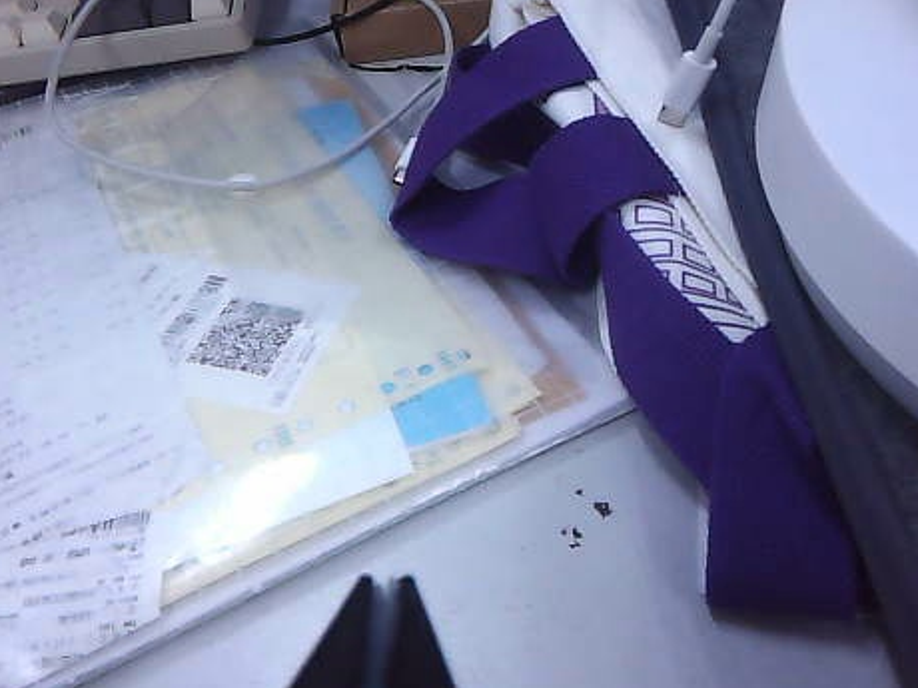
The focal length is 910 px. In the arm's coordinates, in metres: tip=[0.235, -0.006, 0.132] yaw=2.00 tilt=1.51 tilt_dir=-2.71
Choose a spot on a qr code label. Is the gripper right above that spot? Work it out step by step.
Qr code label: at (242, 338)
Where the gripper would land: below the image
Gap right in the image ~ -0.080 m
Gap up in the image ~ 0.161 m
Image right, in the arm's axes = (cos(yaw), sin(yaw)) = (cos(2.00), sin(2.00)) = (-0.416, 0.909)
Image up, in the arm's axes = (-sin(yaw), cos(yaw)) = (-0.909, -0.416)
Move = gap right * image right + gap up * image up = -0.080 * (-0.416, 0.909) + 0.161 * (-0.909, -0.416) = (-0.113, -0.140) m
Target = tip + move = (0.235, -0.006) + (-0.113, -0.140) = (0.122, -0.146) m
Distance to move = sqrt((-0.113)**2 + (-0.140)**2) = 0.180 m
Lined up (within 0.02 m)? 0.180 >= 0.02, so no
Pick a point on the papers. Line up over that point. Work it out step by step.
Papers: at (0, 419)
Where the gripper would land: below the image
Gap right in the image ~ -0.149 m
Gap up in the image ~ 0.133 m
Image right, in the arm's axes = (cos(yaw), sin(yaw)) = (cos(2.00), sin(2.00)) = (-0.416, 0.909)
Image up, in the arm's axes = (-sin(yaw), cos(yaw)) = (-0.909, -0.416)
Move = gap right * image right + gap up * image up = -0.149 * (-0.416, 0.909) + 0.133 * (-0.909, -0.416) = (-0.059, -0.191) m
Target = tip + move = (0.235, -0.006) + (-0.059, -0.191) = (0.176, -0.197) m
Distance to move = sqrt((-0.059)**2 + (-0.191)**2) = 0.200 m
Lined up to begin with (within 0.02 m)? 0.200 >= 0.02, so no
